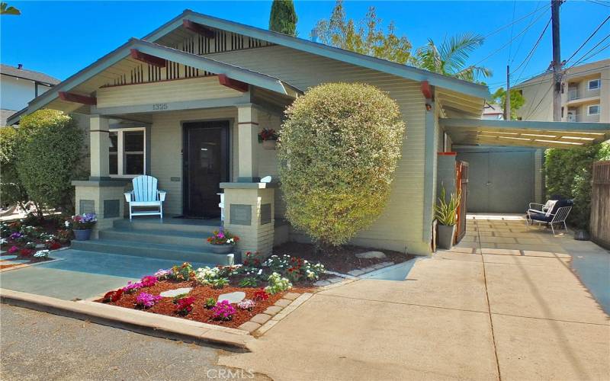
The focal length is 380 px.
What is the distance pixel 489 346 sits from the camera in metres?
3.39

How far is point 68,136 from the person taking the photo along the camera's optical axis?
8492mm

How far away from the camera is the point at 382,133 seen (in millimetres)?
5879

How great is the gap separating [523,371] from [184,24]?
28.4 ft

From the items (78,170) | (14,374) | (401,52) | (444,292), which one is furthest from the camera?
(401,52)

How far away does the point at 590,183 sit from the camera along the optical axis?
9.02 m

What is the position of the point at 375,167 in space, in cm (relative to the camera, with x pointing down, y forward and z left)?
(-36, 581, -109)

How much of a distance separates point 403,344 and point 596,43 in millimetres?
12546

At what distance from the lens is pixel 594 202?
832 cm

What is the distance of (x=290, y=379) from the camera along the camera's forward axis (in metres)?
2.93

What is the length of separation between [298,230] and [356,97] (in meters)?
3.14

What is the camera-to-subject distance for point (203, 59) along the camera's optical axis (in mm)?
6461

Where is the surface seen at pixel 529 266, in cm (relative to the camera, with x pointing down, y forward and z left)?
(127, 630, -375)

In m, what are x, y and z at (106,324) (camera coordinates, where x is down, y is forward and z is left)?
(1.44, 4.03, 2.12)

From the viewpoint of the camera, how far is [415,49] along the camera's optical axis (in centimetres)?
1413

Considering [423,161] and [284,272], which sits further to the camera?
[423,161]

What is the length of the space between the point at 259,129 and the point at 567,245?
23.3ft

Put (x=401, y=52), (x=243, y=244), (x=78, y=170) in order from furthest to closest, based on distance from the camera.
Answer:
(x=401, y=52)
(x=78, y=170)
(x=243, y=244)

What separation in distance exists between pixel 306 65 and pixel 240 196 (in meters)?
3.32

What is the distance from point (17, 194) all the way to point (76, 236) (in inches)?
131

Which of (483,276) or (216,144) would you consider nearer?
(483,276)

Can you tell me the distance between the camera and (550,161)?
11703 millimetres
